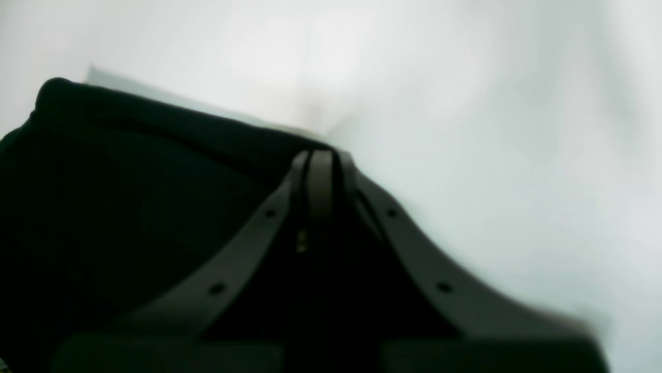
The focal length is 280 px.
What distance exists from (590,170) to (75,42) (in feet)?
1.122

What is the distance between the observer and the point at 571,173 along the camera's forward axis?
0.117 m

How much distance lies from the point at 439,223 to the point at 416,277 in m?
0.081

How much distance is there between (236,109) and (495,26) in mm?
136

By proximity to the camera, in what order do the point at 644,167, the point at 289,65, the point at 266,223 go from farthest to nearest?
the point at 289,65, the point at 644,167, the point at 266,223

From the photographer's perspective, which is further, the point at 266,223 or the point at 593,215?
the point at 593,215

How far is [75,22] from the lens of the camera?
218mm

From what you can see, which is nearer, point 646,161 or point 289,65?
point 646,161

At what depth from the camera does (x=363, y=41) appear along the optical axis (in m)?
0.141

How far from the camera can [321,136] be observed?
151 millimetres

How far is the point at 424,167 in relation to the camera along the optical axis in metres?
0.135

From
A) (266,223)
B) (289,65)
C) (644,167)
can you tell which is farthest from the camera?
(289,65)

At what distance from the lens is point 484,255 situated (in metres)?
0.128

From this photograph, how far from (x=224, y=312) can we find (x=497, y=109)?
129mm

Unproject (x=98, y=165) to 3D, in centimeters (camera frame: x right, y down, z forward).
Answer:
(-13.8, -1.3, 16.6)

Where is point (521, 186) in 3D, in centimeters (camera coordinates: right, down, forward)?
(8.2, 0.0, 12.3)

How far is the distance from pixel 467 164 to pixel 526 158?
0.92 inches

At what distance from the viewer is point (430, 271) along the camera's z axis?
6.2cm

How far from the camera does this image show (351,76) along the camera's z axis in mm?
144

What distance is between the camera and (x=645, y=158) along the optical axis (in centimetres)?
10.9

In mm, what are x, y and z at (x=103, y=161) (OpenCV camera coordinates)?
(-134, -15, 165)
